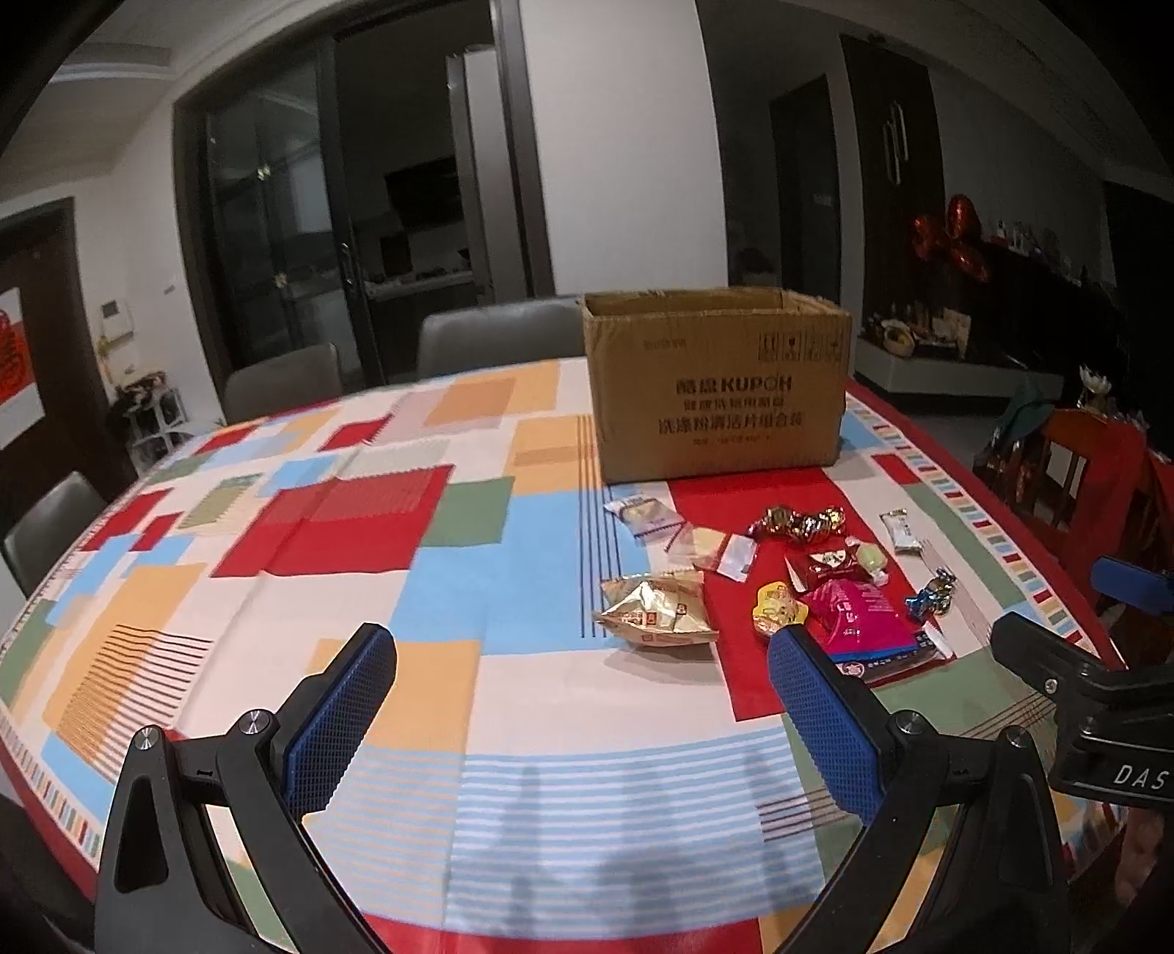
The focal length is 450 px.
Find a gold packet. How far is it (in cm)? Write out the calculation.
Location: (650, 607)
Endpoints: (594, 617), (704, 605)
Apparent size = √((704 − 594)² + (617 − 605)²) = 111 px
Physical size ≈ 6.1 cm
Depth = focal length × physical size / apparent size = 450 × 6.1 / 111 = 24.7 cm
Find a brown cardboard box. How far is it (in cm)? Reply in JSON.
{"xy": [723, 379], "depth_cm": 34.8}
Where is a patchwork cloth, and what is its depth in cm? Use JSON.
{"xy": [548, 787], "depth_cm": 18.7}
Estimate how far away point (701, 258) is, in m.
1.337
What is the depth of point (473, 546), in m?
0.356
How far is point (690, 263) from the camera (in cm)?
134.7
